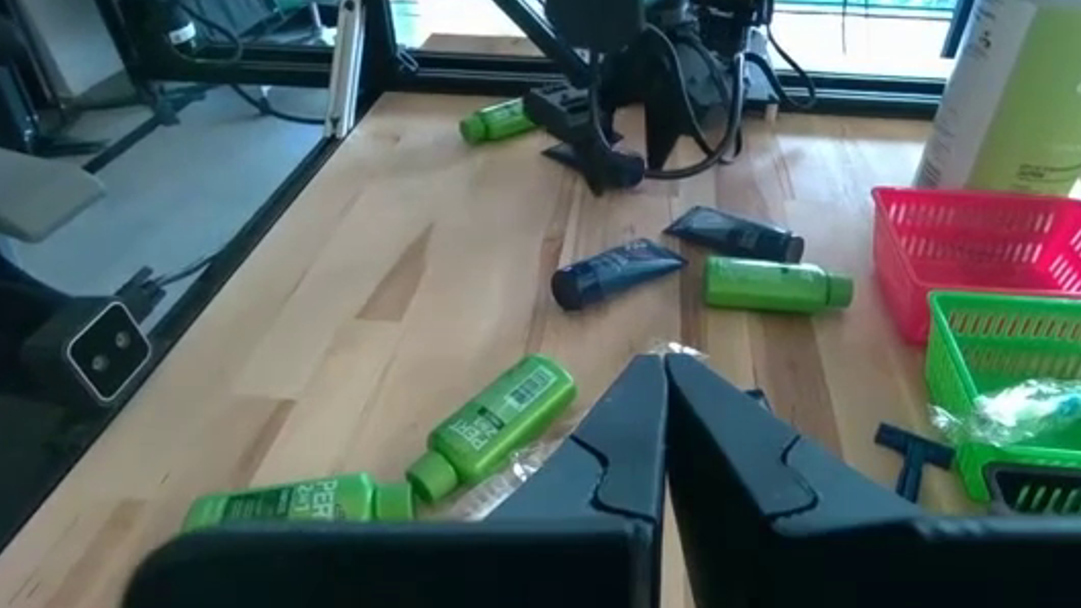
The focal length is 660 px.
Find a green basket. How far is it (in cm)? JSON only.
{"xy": [1006, 341], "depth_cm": 38.5}
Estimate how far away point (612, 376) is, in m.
0.396
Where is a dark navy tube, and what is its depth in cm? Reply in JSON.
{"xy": [639, 262], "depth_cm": 46.1}
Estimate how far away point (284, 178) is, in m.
0.558
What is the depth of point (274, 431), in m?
0.356
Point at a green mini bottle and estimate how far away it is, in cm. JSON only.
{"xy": [335, 498], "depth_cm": 29.8}
